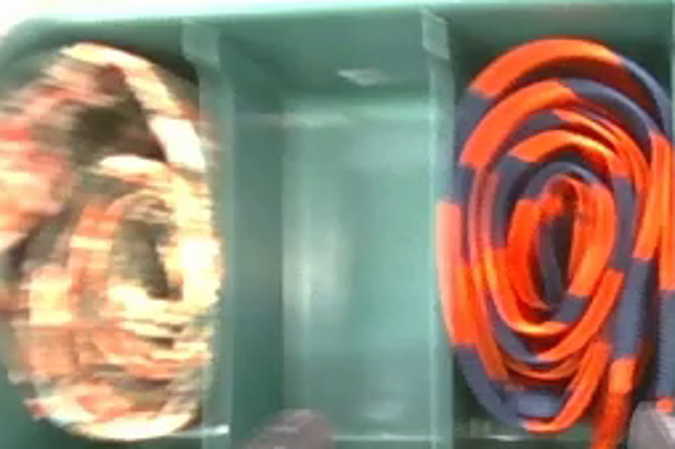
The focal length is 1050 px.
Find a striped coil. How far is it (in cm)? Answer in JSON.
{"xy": [543, 235], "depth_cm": 28.2}
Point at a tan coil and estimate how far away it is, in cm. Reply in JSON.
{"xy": [107, 274], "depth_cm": 29.0}
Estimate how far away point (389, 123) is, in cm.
33.8
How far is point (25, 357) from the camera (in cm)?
27.8
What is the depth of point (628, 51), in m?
0.277
